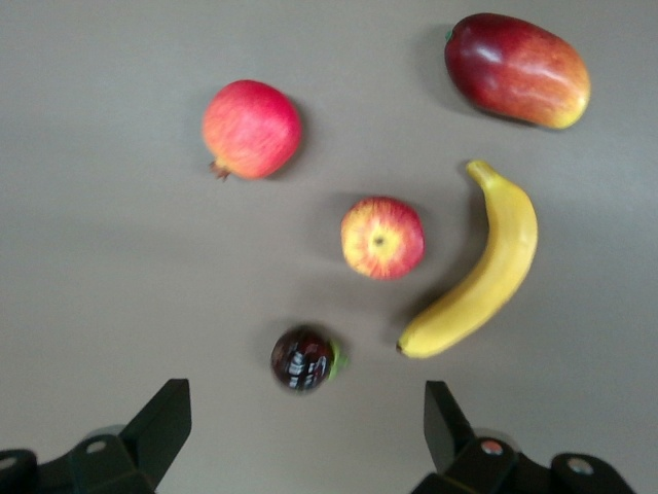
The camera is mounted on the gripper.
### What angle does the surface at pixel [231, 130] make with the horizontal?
~13 deg

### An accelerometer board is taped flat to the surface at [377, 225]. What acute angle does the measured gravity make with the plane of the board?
~84 deg

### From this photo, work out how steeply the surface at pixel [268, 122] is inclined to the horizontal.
~28 deg

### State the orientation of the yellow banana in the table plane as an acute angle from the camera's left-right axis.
~71 deg

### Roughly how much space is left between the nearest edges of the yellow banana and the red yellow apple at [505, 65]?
~4.0 centimetres

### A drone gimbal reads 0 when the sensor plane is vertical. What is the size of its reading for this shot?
~77 deg

